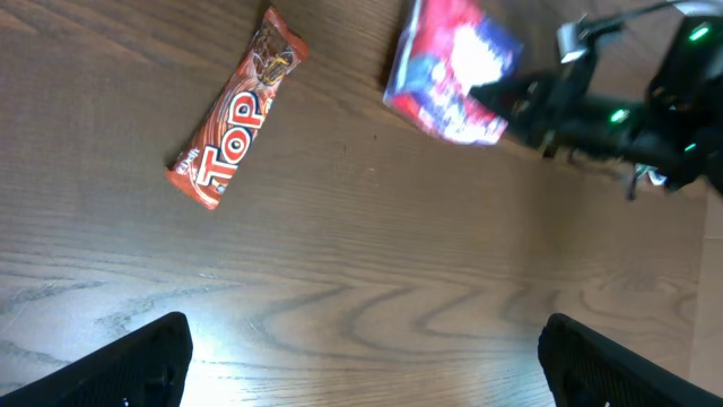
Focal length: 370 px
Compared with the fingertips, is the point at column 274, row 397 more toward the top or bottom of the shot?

bottom

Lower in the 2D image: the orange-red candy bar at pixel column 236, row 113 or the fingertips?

the fingertips

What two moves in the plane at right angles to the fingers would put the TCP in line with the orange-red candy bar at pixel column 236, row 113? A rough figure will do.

11 centimeters left and 0 centimeters up

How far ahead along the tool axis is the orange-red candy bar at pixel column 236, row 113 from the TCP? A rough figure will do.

25 centimeters

